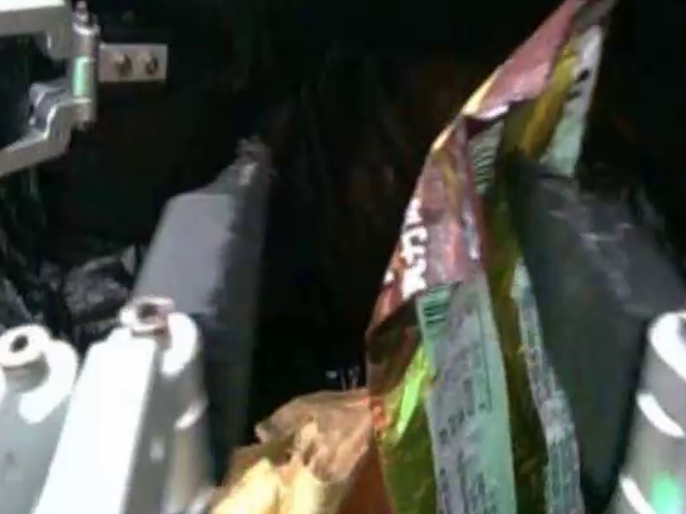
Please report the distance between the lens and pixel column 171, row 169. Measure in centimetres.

26.0 cm

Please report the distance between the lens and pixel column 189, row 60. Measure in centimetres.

24.5 cm

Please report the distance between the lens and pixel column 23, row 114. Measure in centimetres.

18.0 cm

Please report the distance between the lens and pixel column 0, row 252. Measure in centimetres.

21.2 cm

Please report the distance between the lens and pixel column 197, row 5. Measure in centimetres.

23.6 cm

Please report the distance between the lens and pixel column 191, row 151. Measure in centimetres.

26.3 cm

